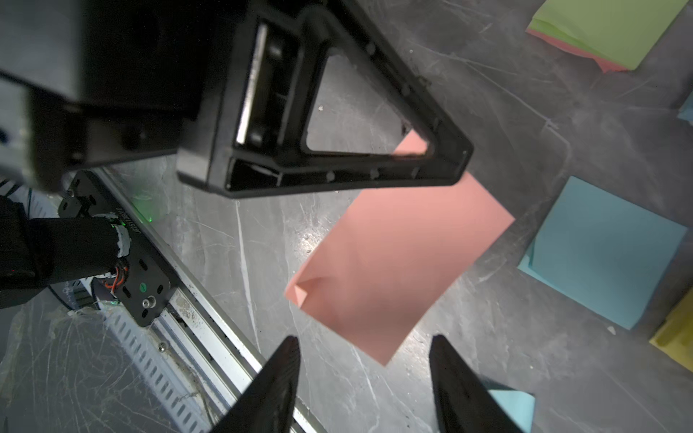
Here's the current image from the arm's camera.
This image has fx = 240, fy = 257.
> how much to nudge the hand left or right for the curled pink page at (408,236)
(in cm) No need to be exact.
That's 2 cm to the right.
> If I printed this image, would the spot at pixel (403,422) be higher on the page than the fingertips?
No.
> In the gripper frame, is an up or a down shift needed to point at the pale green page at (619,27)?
Go up.
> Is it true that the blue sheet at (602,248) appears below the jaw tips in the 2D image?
No.
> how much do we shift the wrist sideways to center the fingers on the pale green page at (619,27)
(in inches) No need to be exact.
7 in to the right.
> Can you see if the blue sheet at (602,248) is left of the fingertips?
no
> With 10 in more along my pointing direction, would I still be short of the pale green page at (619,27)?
no
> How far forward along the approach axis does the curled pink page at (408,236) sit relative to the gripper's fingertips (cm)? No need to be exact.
Approx. 2 cm.
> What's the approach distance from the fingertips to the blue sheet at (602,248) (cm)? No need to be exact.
Around 9 cm to go.
